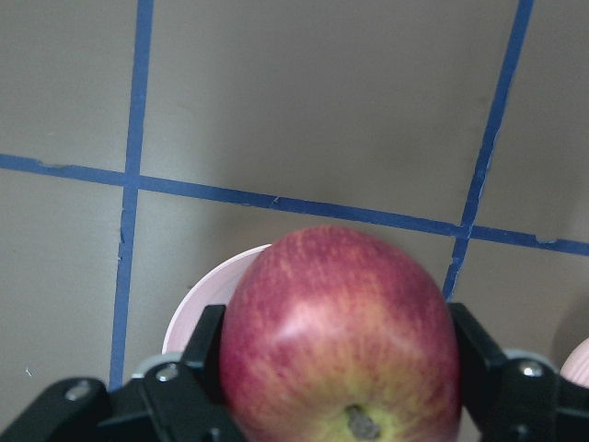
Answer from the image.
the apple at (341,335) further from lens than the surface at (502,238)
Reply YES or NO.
NO
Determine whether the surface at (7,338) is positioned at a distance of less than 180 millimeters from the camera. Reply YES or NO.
NO
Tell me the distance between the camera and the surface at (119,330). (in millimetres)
322 millimeters
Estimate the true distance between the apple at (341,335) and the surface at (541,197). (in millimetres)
259 millimeters
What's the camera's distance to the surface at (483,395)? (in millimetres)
115 millimeters
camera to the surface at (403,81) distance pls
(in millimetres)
287 millimeters
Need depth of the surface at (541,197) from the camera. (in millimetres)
309 millimeters
